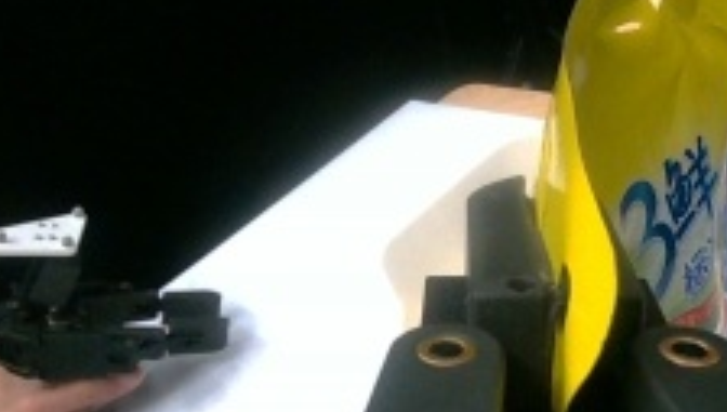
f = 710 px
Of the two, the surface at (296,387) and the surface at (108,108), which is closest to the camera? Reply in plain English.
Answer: Comparing how far the surface at (296,387) and the surface at (108,108) are from the camera, the nearer is the surface at (296,387).
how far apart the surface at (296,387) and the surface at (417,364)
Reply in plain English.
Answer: The 3D distance between the surface at (296,387) and the surface at (417,364) comes to 16 inches.
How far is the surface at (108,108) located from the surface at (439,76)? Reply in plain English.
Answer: The estimated distance from the surface at (439,76) to the surface at (108,108) is 27 inches.
